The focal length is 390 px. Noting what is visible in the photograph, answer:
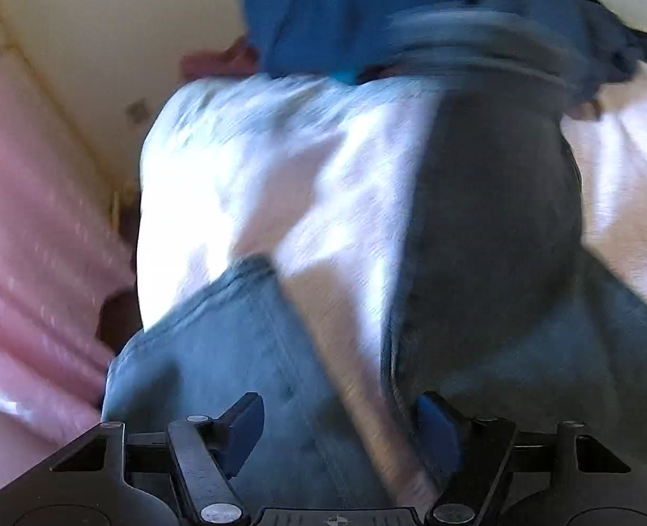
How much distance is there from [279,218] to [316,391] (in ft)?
0.459

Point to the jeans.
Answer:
(492, 234)

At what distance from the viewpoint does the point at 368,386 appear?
0.655 ft

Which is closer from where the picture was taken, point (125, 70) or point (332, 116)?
point (332, 116)

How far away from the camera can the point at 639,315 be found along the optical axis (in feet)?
0.612

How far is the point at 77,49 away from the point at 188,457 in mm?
1534

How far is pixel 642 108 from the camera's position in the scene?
0.993ft

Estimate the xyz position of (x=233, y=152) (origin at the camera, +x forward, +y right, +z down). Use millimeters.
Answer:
(357, -85, -105)

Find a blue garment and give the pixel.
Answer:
(338,6)

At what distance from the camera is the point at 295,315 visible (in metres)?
0.236

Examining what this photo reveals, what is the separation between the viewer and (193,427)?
90mm

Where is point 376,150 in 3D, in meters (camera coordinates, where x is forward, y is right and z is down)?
(0.292, 0.040, -0.086)

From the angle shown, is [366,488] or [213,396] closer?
[366,488]

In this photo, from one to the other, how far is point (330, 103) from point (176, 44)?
117.2 cm

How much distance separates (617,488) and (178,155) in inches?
17.39

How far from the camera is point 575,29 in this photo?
29.0 centimetres

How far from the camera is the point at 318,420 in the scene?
19.4 cm

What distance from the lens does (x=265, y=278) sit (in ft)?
0.847

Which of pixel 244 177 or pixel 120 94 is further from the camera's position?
pixel 120 94
